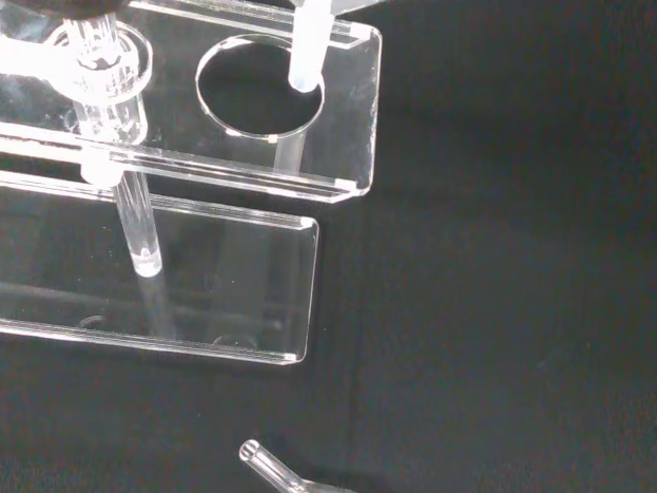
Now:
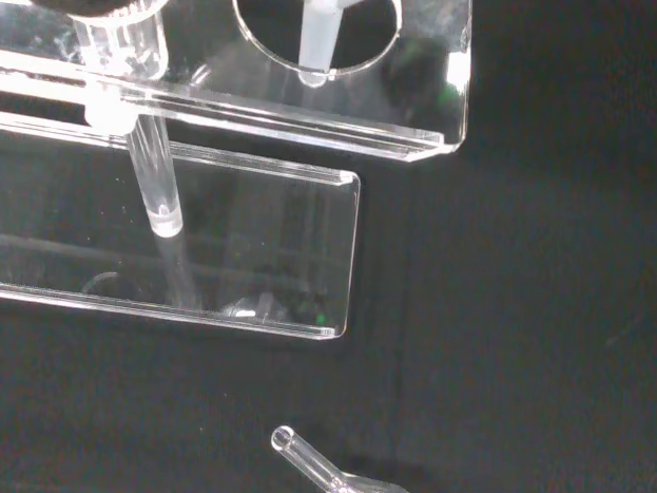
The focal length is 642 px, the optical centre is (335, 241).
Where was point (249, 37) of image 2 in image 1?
[208, 112]
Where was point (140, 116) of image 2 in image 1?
[125, 172]
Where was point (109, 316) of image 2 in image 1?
[97, 347]
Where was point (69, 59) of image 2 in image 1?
[70, 130]
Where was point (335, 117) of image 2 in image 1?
[274, 170]
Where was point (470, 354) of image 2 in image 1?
[417, 374]
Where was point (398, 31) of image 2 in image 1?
[322, 106]
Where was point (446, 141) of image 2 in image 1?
[357, 187]
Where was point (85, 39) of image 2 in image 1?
[83, 115]
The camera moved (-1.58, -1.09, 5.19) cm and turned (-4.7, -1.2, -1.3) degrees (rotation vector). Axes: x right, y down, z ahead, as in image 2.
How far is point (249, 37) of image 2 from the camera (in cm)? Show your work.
Match in image 1: (208, 112)
Lens distortion: small
Without the rotation = (208, 112) rotated by (4.7, 1.2, 1.3) degrees = (223, 54)
Parallax in x = 223 - 249 = -26 px
Pixels from centre = 223 - 335 = -112 px
Depth = (focal length * move right - pixels from centre * move ahead) / parallax = (642 * (-1.58) - (-112) * 5.19) / (-26) = (-1014.36 - (-581.28)) / (-26) = -433.08 / (-26) = 16.7 cm
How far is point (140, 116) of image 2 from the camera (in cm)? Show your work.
Match in image 1: (125, 172)
Lens distortion: small
Without the rotation = (125, 172) rotated by (4.7, 1.2, 1.3) degrees = (139, 114)
Parallax in y = 114 - 116 = -2 px, too small to triangulate
Estimated depth: about 23.8 cm
